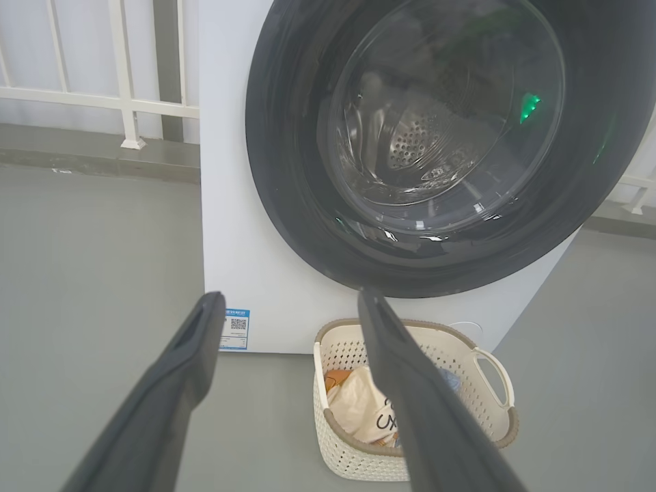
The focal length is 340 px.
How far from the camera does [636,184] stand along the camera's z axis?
4.692 ft

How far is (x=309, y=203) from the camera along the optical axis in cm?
42.1

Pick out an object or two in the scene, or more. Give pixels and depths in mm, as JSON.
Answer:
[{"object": "white metal railing", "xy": [123, 75], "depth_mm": 939}]

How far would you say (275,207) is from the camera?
1.339 feet

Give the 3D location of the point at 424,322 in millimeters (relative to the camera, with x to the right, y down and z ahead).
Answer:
(167, 135, 603)

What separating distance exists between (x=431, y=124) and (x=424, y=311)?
315 millimetres

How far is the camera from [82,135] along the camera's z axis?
3.581 ft

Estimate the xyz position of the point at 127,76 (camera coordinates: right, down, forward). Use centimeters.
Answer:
(-60.2, -51.1, 94.4)

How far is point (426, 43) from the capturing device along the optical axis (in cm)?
38.1

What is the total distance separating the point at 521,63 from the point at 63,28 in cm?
117.8

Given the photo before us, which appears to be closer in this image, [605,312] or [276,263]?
[276,263]

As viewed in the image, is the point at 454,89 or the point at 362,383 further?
the point at 362,383

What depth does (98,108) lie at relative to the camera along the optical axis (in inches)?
41.26

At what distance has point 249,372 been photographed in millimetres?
584

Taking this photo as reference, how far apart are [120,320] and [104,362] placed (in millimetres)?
93

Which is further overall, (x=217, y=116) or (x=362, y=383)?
(x=362, y=383)

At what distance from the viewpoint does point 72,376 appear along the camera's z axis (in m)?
0.50

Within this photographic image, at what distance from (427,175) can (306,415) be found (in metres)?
0.42
